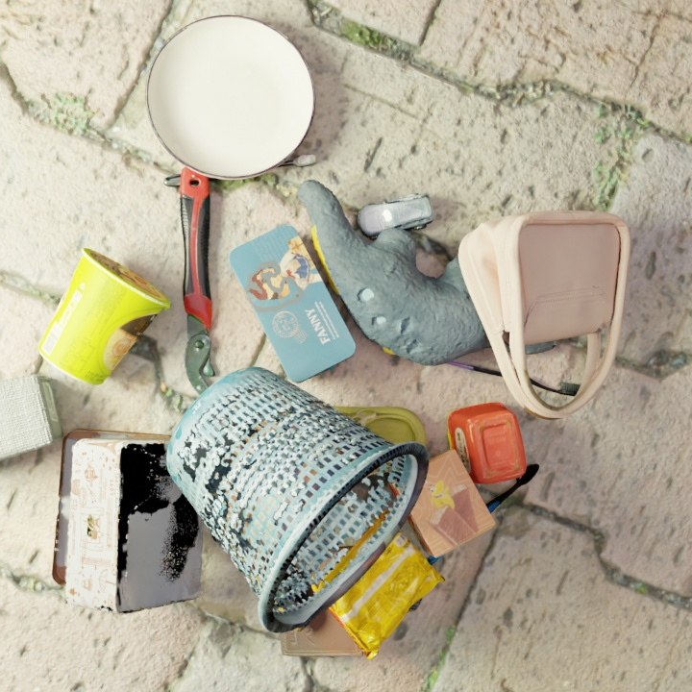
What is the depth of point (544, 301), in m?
0.942
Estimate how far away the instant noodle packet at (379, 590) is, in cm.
96.2
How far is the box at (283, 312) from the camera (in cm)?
99.6
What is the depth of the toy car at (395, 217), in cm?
103.3
